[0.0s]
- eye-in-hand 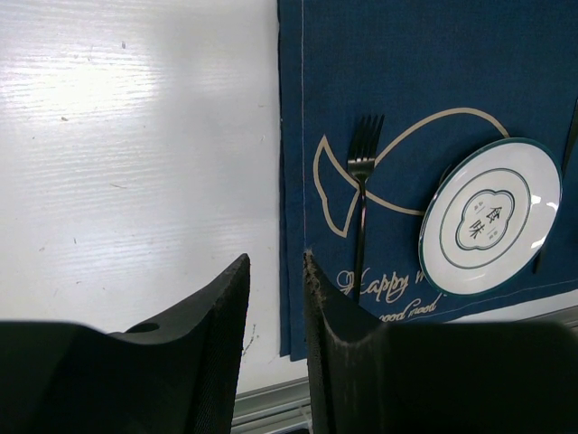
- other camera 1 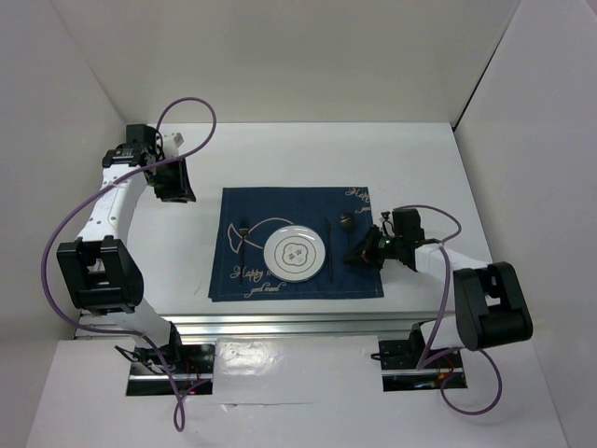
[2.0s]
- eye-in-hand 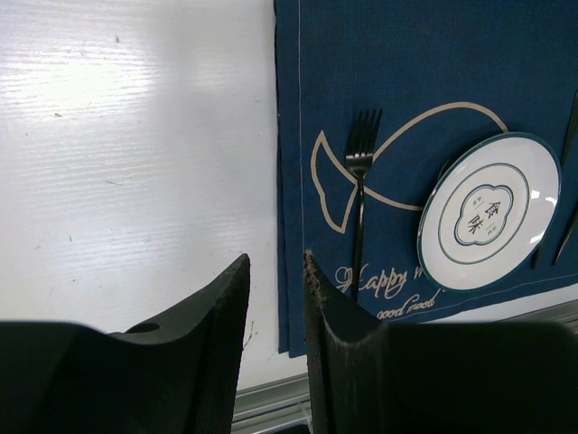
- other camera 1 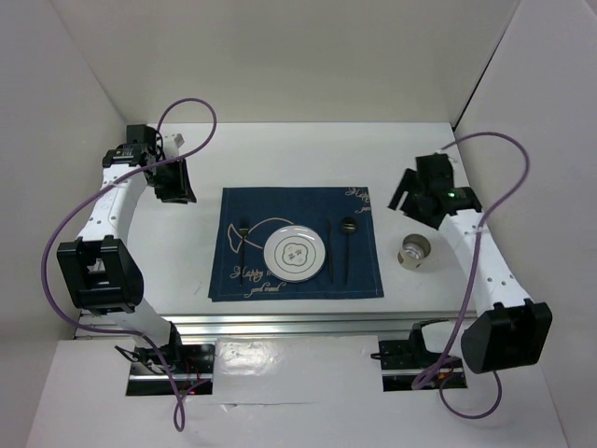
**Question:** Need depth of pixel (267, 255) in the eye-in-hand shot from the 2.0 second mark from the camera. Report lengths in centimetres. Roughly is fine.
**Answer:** It's about 33 cm away.

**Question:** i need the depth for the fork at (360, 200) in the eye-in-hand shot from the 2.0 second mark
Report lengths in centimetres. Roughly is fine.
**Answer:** That's 33 cm.

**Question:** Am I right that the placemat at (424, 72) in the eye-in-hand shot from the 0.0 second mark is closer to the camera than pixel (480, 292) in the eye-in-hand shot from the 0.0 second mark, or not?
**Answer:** Yes.

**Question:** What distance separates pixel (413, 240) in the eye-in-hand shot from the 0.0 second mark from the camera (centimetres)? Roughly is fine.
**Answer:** 37 cm.

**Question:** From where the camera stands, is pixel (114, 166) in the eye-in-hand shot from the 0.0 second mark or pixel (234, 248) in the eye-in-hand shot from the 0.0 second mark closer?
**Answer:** Should be pixel (114, 166) in the eye-in-hand shot from the 0.0 second mark.

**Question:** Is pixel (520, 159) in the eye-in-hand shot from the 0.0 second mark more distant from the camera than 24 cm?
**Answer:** Yes.

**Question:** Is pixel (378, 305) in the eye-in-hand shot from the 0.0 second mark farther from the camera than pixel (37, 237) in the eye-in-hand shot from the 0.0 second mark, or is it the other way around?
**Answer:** Pixel (378, 305) in the eye-in-hand shot from the 0.0 second mark sits farther back.

